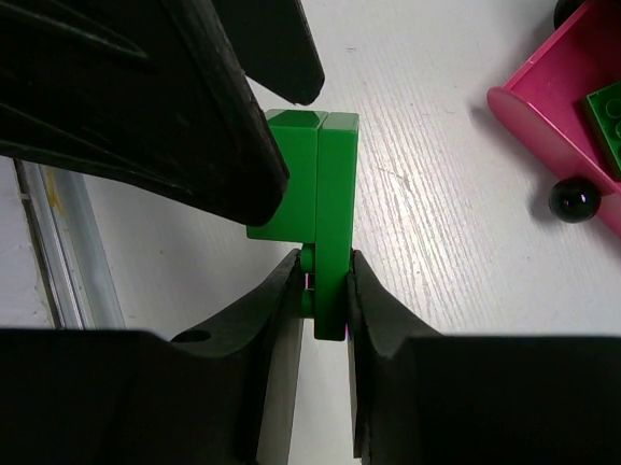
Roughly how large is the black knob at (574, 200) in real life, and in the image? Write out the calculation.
Actual span ≈ 2.8 cm
Edges: (574, 178), (574, 222)
Span in the image = 222 − 178 = 44 px
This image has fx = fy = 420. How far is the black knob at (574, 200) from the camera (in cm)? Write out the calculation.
Depth = focal length × actual span ÷ span in the image = 420 × 2.8 ÷ 44 = 26.7 cm
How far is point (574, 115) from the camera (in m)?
0.292
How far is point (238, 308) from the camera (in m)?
0.092
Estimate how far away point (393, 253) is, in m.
0.289
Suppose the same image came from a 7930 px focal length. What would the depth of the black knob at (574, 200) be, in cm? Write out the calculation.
Depth = focal length × actual span ÷ span in the image = 7930 × 2.8 ÷ 44 = 504.6 cm
